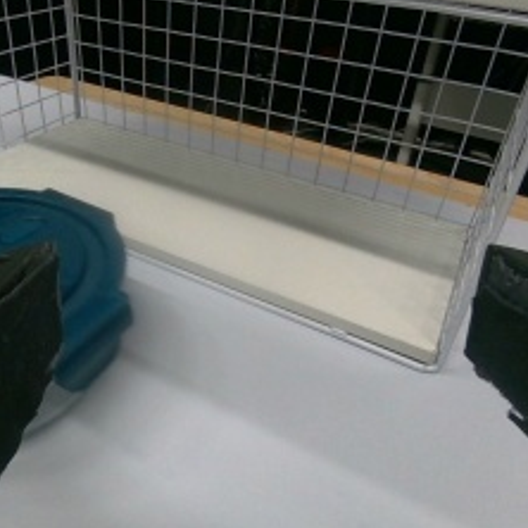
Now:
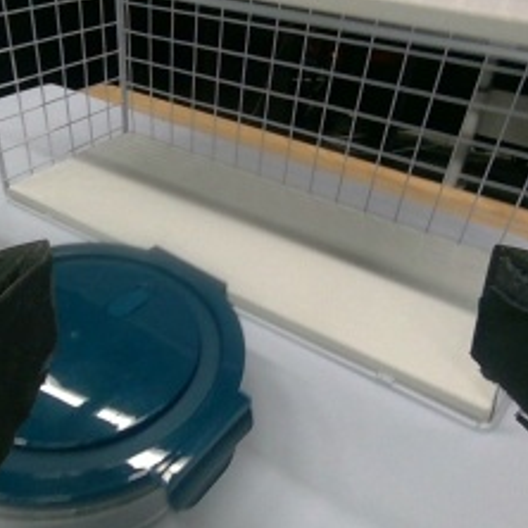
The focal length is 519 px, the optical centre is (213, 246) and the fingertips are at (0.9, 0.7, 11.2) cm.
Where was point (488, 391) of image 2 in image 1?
[433, 335]
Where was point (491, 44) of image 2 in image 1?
[424, 0]
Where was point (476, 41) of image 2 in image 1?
out of view
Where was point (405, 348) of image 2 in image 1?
[356, 303]
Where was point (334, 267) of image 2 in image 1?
[285, 234]
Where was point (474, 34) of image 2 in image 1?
out of view
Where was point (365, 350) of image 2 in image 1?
[319, 308]
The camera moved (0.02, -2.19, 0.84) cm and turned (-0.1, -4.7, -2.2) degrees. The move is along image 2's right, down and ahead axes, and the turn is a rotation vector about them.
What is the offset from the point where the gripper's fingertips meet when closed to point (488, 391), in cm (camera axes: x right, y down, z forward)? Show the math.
Same point in image 1: (433, 335)
Lens distortion: small
Without the rotation = (433, 335) rotated by (0.1, 4.7, 2.2) degrees = (481, 347)
Disparity in y = 347 − 391 = -44 px
Pixels from centre = 347 − 246 = 101 px
Depth = (focal length × move down − pixels from centre × move ahead) ÷ disparity = (519 × (-2.19) − 101 × 0.84) ÷ (-44) = (-1136.61 − 84.84) ÷ (-44) = -1221.45 ÷ (-44) = 27.8 cm
Right of the camera = (x − centre x) × depth ÷ focal length = (488 − 213) × 27.8 ÷ 519 = 14.7 cm
Down from the camera = (y − centre y) × depth ÷ focal length = (391 − 246) × 27.8 ÷ 519 = 7.8 cm
Offset = (right, down, depth) − fingertips = (14.7, 7.8, 27.8) − (0.9, 0.7, 11.2) = (13.8, 7.1, 16.6) cm
If I closed now, would that point be between the fingertips? no
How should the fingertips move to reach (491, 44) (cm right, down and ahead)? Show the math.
Same point in image 1: (424, 0)
Lens distortion: small
Without the rotation = (424, 0) rotated by (0.1, 4.7, 2.2) degrees = (485, -1)
Disparity in y = -1 − 44 = -45 px
Pixels from centre = -1 − 246 = -247 px
Depth = (focal length × move down − pixels from centre × move ahead) ÷ disparity = (519 × (-2.19) − (-247) × 0.84) ÷ (-45) = (-1136.61 − (-207.48)) ÷ (-45) = -929.13 ÷ (-45) = 20.6 cm
Right of the camera ≈ 11.1 cm
Down from the camera ≈ -8.2 cm
Offset = (right, down, depth) − fingertips = (11.1, -8.2, 20.6) − (0.9, 0.7, 11.2) = (10.2, -8.9, 9.4) cm
If I closed now, would that point be between the fingertips? no
